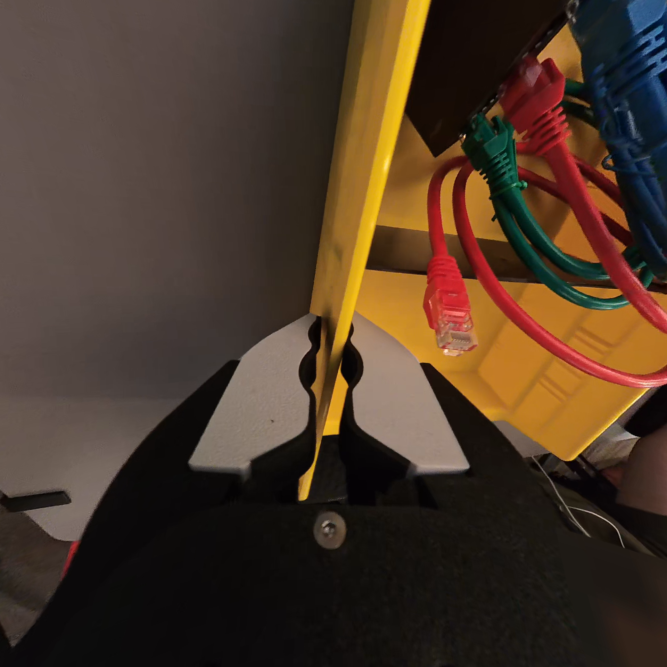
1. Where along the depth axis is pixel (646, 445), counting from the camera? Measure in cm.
46.0 centimeters.
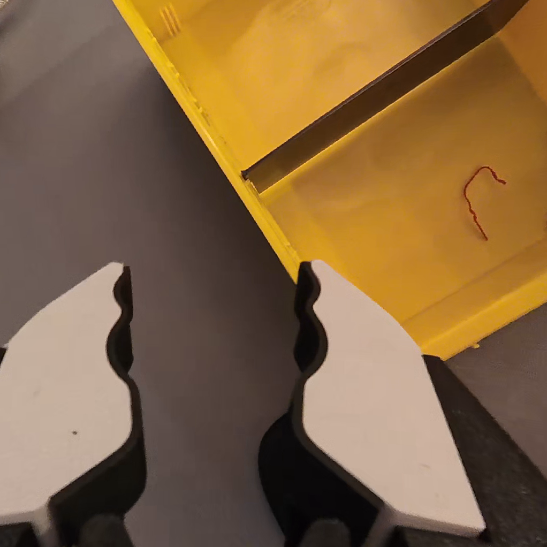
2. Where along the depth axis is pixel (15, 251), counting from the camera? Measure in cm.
31.5 centimeters.
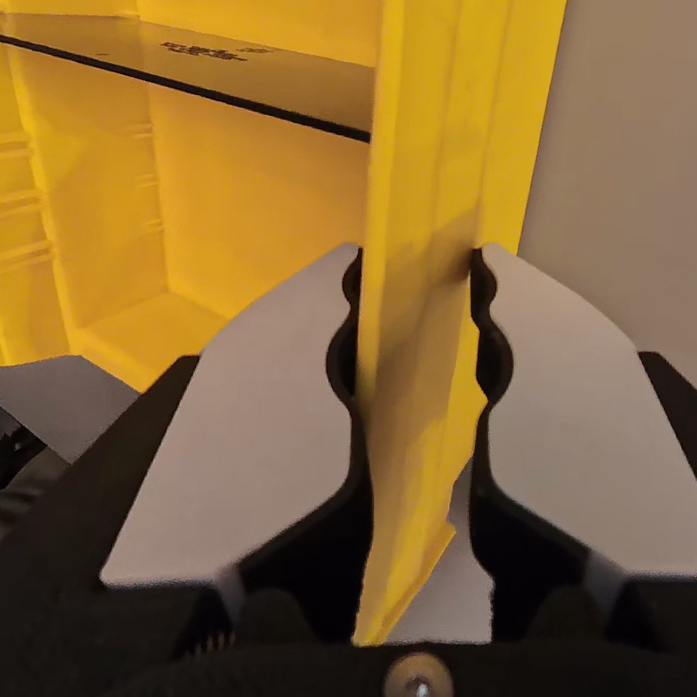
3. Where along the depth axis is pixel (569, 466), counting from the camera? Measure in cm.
7.5 centimeters.
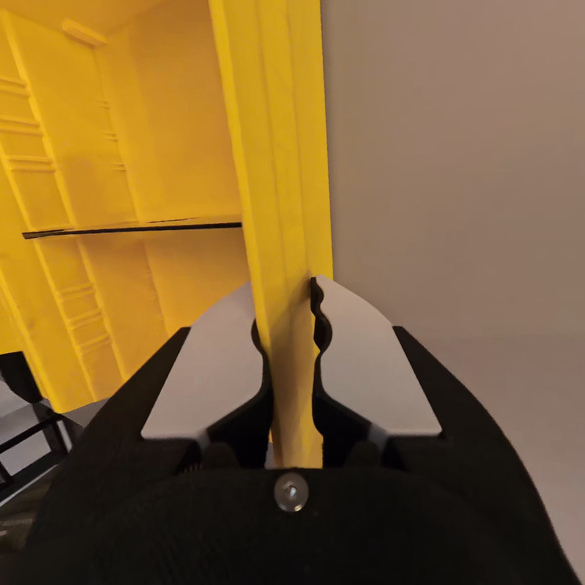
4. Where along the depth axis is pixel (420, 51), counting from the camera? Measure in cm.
13.1 centimeters.
